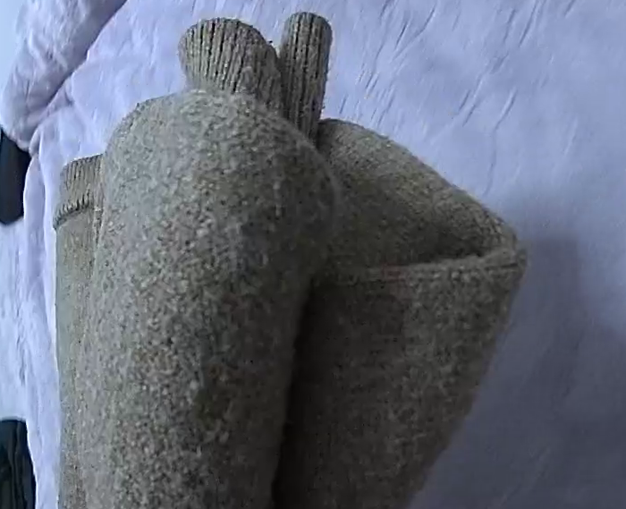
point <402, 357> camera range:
6.8 centimeters
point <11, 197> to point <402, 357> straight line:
100.6 centimeters
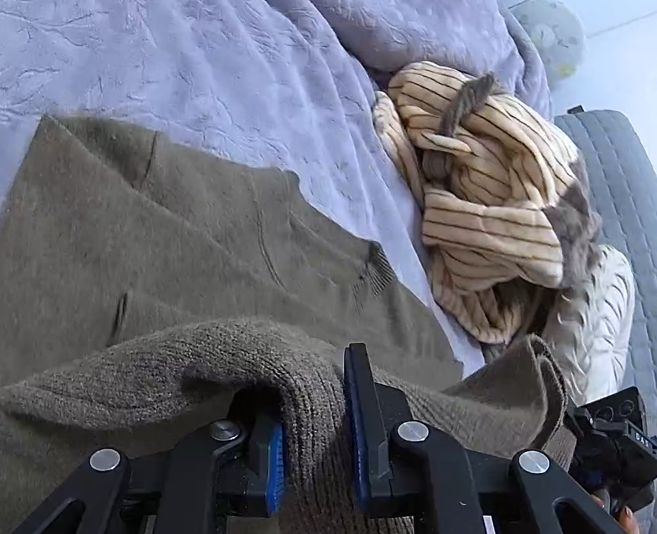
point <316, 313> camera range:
30.0 centimeters
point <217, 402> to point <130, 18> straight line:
26.5 centimeters
